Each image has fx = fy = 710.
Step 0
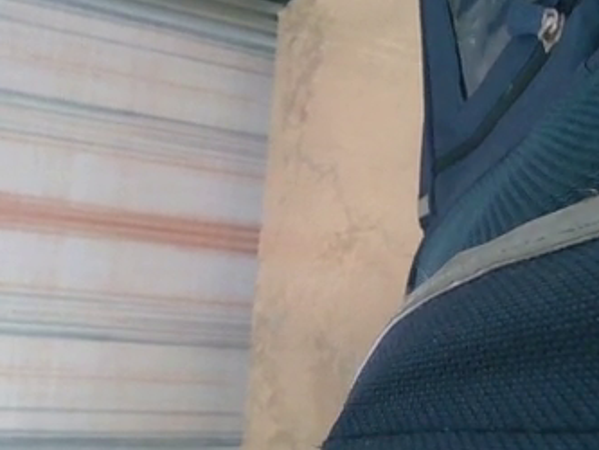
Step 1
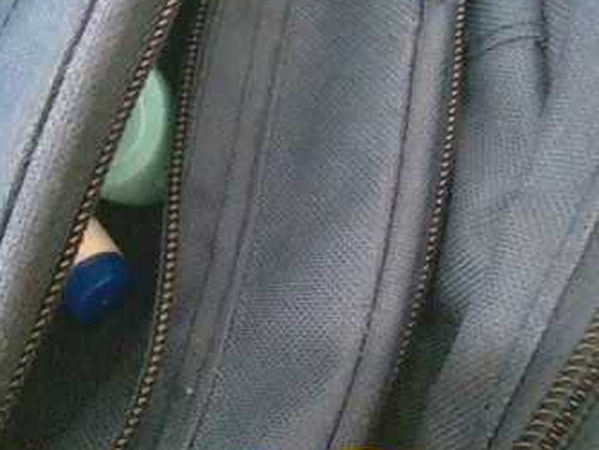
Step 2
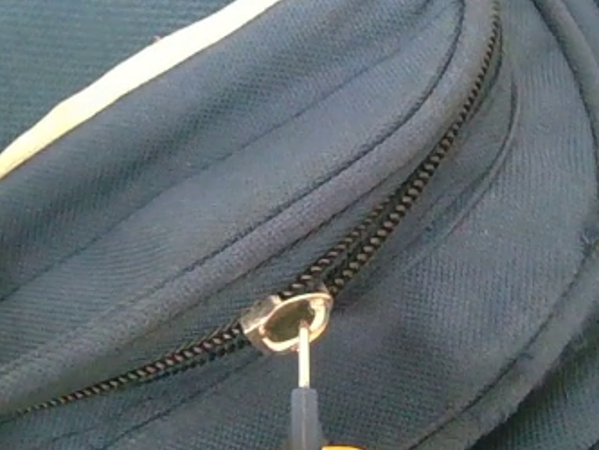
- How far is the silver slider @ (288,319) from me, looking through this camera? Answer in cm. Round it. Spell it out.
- eleven centimetres
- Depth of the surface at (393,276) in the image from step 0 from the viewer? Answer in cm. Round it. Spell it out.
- forty-eight centimetres
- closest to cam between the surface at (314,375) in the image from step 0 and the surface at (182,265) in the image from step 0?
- the surface at (314,375) in the image from step 0
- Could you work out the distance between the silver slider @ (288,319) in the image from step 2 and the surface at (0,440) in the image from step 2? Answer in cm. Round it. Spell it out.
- six centimetres
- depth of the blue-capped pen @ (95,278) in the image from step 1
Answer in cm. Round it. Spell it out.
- eleven centimetres
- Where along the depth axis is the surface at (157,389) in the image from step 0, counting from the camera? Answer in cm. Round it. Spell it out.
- seventy-four centimetres
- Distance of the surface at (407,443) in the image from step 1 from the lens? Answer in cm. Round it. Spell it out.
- eleven centimetres
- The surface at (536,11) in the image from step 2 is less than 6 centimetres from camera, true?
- no
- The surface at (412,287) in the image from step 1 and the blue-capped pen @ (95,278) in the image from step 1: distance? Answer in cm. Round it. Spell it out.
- five centimetres
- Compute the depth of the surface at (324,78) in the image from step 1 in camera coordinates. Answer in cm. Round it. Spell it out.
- twelve centimetres
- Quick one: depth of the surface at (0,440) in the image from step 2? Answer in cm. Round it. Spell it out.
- thirteen centimetres
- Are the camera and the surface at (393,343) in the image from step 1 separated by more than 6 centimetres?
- yes
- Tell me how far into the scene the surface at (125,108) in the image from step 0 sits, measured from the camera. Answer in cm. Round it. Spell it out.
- seventy-four centimetres
